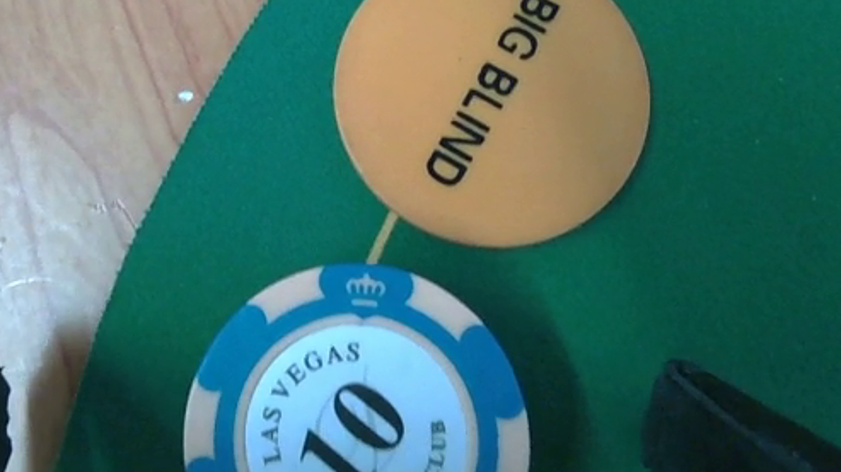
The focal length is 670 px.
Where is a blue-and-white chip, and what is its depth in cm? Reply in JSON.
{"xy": [353, 431], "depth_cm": 7.7}
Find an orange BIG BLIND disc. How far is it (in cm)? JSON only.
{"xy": [490, 77], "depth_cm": 10.4}
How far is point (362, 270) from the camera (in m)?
0.080
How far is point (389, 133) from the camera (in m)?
0.103
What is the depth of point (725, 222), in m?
0.102
